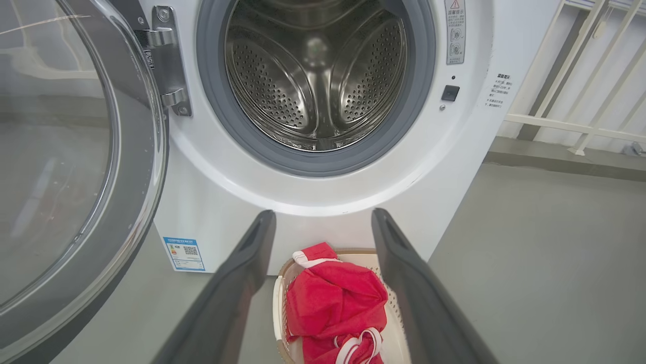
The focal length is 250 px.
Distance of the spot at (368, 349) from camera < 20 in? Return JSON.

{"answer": true}

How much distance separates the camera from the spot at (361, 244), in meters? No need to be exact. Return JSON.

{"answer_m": 0.47}

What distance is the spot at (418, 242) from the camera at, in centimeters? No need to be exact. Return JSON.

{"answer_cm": 51}

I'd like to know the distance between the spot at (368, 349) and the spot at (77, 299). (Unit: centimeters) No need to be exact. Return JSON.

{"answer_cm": 37}

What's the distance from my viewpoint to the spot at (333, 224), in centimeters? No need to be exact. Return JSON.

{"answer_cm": 44}

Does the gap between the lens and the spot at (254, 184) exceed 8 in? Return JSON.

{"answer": true}

